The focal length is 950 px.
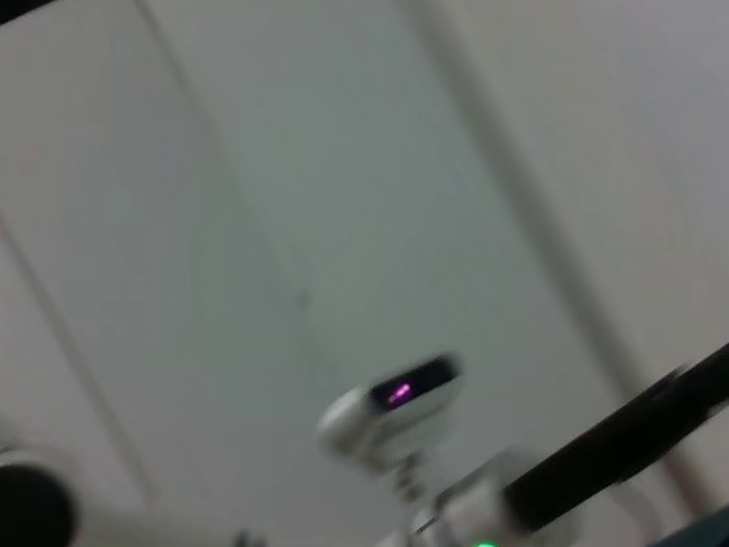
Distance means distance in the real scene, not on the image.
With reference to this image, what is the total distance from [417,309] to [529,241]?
0.175 m

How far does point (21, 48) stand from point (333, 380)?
0.698m

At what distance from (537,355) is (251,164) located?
1.609 feet

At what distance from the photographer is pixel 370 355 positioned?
1.304m

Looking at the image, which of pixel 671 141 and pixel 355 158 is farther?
pixel 355 158

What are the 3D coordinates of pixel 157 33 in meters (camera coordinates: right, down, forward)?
(-0.309, -0.357, 1.439)

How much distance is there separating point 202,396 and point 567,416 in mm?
511

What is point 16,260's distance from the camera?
1421mm

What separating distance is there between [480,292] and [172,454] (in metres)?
0.497

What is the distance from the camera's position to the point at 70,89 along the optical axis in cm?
144.8

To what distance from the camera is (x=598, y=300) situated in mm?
1249

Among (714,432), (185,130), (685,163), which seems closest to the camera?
(685,163)

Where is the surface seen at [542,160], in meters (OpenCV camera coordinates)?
(0.223, -0.143, 1.213)

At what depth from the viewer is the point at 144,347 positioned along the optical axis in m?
1.387

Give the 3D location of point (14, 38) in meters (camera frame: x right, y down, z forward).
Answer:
(-0.530, -0.356, 1.467)

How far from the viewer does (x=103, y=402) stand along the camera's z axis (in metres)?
1.384

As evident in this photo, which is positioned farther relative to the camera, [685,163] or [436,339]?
[436,339]

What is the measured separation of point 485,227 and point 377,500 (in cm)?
40.1

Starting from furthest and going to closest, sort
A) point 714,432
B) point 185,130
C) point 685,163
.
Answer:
point 185,130 > point 714,432 > point 685,163

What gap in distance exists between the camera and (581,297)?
1.262m

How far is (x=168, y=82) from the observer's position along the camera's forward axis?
142.9 cm

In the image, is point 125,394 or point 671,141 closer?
point 671,141

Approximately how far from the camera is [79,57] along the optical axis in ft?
4.765
